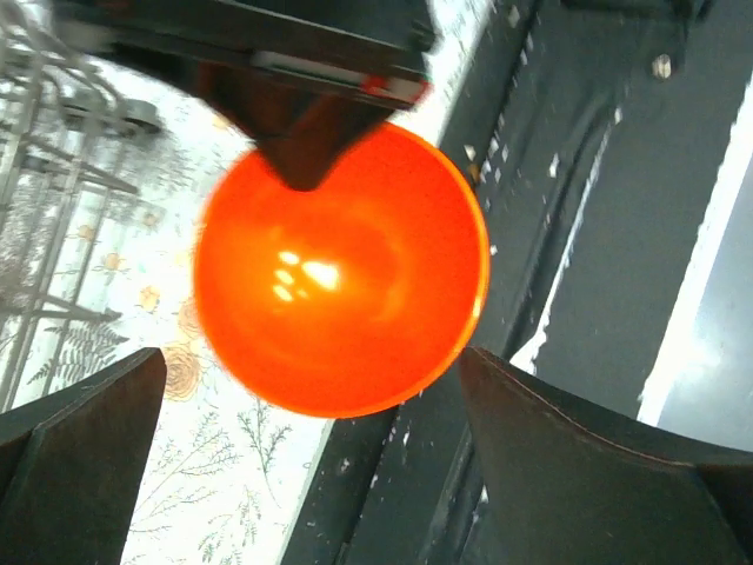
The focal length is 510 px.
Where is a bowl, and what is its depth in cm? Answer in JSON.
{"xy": [342, 267], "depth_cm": 22.2}
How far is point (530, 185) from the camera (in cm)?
29.7
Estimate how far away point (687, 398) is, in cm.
26.0
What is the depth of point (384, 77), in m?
0.13
